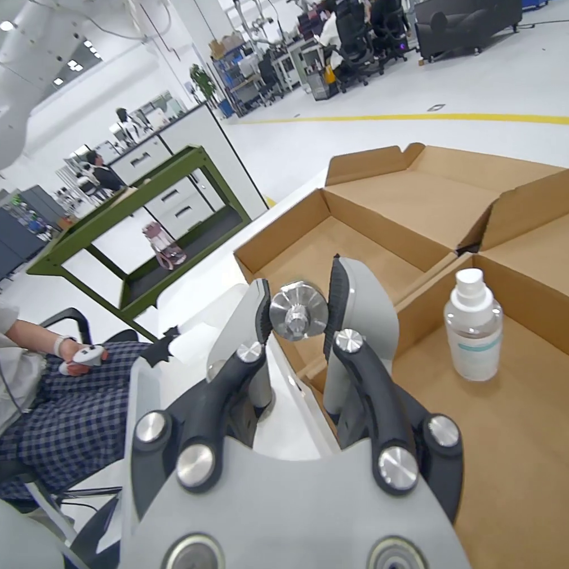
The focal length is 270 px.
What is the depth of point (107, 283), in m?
2.809
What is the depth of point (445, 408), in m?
0.246
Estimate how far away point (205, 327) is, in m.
0.382
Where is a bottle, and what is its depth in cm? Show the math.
Location: (474, 332)
Opposite edges: (445, 329), (502, 321)
Apparent size = √((502 - 445)² + (329 - 321)²) = 58 px
Actual size ≈ 4.0 cm
Depth = focal length · actual size / apparent size = 270 · 4.0 / 58 = 18.6 cm
